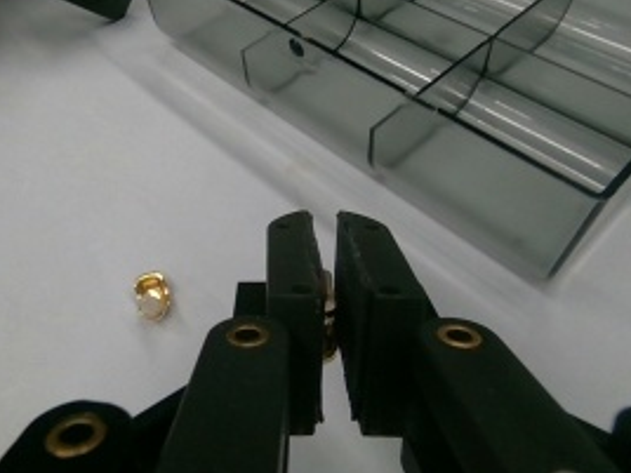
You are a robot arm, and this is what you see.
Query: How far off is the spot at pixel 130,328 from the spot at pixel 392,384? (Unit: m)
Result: 0.095 metres
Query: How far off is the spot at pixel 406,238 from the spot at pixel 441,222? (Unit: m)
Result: 0.012 metres
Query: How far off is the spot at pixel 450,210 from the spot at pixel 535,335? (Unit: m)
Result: 0.041 metres
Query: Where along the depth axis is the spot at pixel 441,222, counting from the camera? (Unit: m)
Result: 0.161 metres
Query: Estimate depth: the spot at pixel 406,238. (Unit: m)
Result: 0.160 metres
